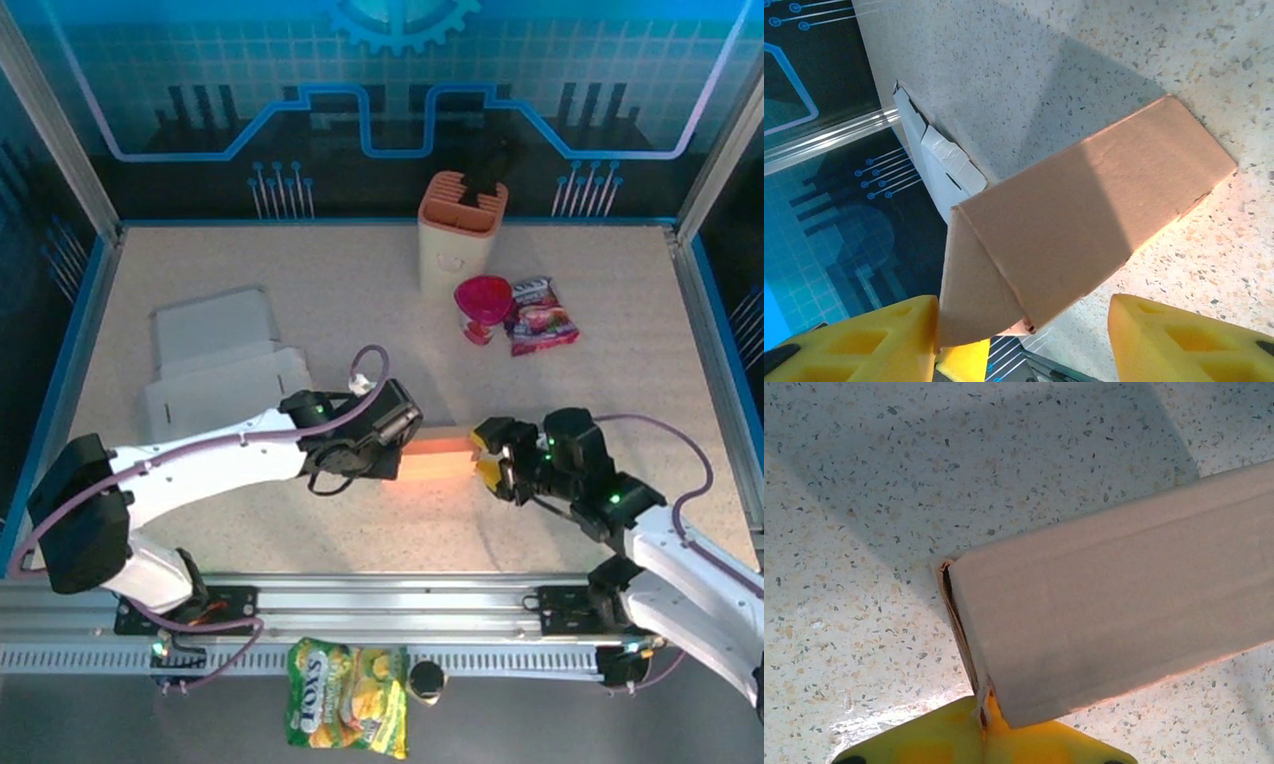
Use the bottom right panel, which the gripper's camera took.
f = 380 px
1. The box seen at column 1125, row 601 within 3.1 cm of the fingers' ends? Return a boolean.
false
